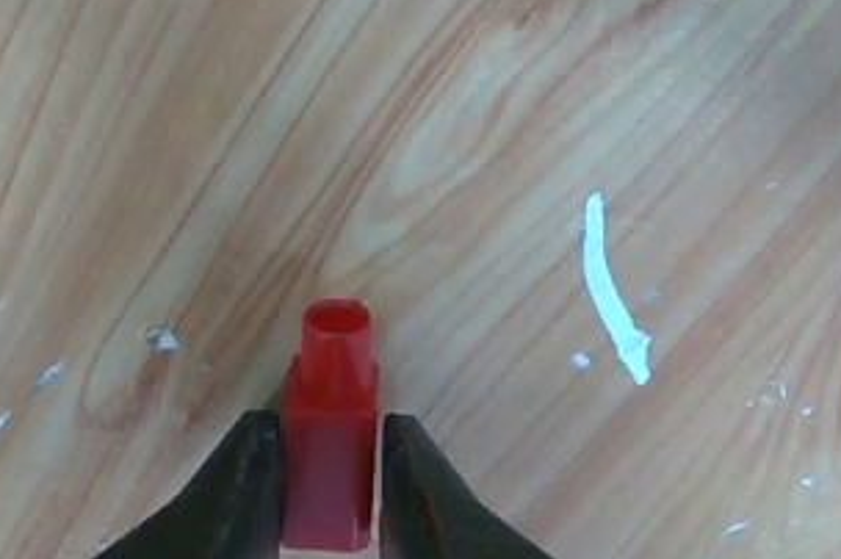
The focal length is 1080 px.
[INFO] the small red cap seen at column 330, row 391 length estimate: 3.5cm
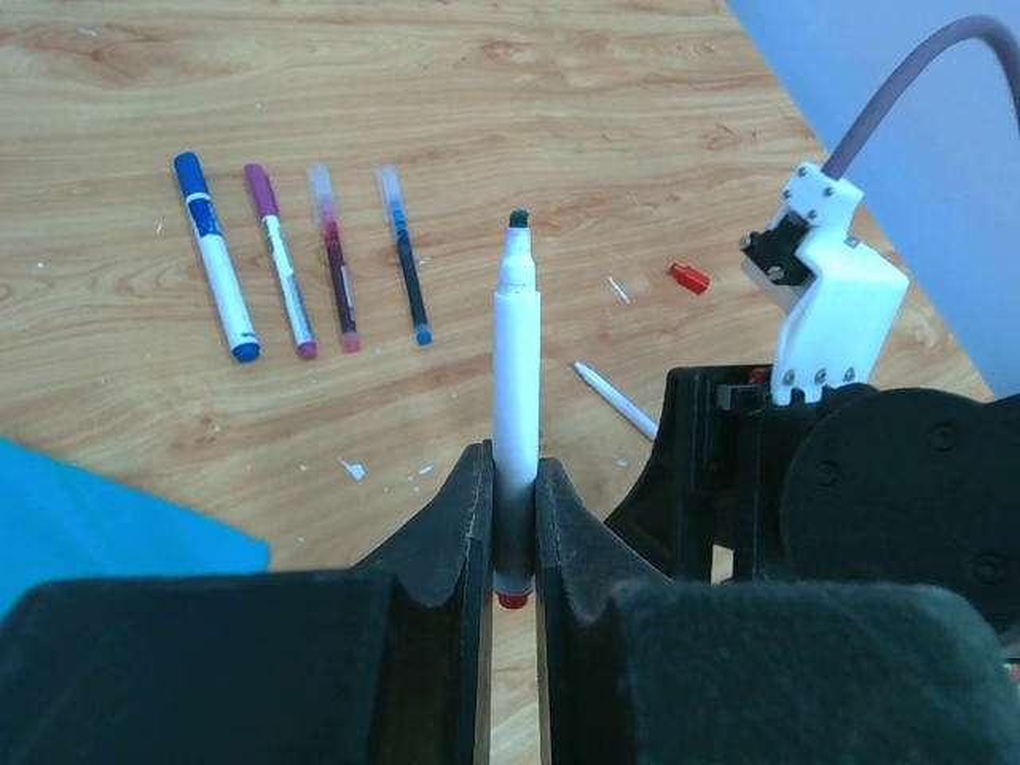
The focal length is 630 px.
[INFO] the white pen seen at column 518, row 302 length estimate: 7.9cm
